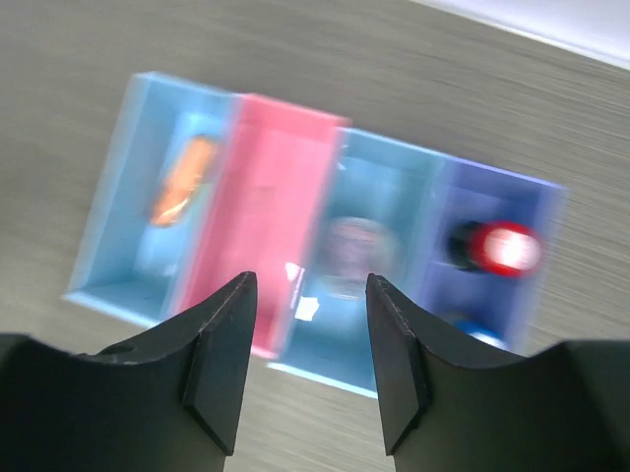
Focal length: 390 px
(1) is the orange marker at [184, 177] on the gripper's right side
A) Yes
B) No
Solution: B)
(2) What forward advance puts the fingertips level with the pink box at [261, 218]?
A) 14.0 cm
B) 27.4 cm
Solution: A)
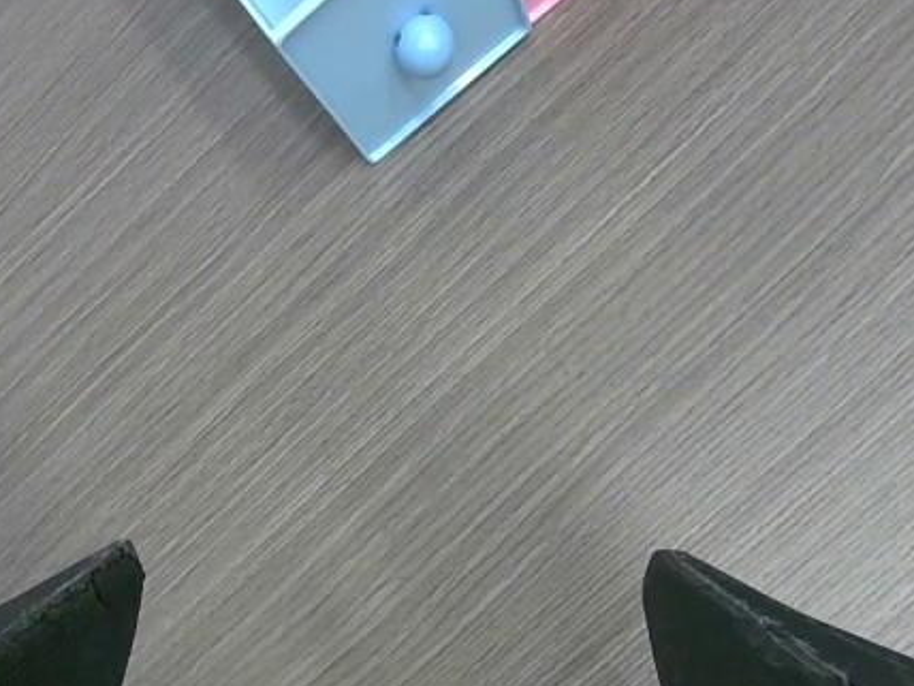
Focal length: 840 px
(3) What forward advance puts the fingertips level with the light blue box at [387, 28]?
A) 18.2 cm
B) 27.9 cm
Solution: A)
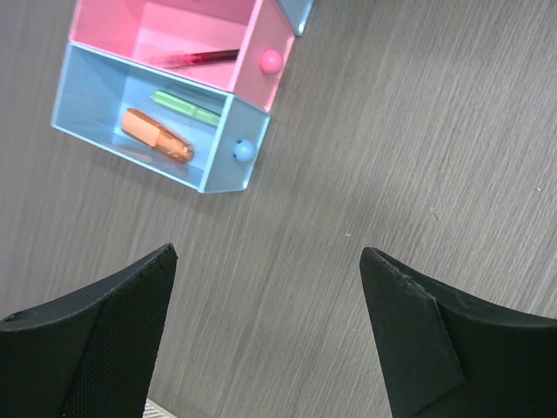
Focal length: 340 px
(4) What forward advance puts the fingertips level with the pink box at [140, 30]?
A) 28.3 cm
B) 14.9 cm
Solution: A)
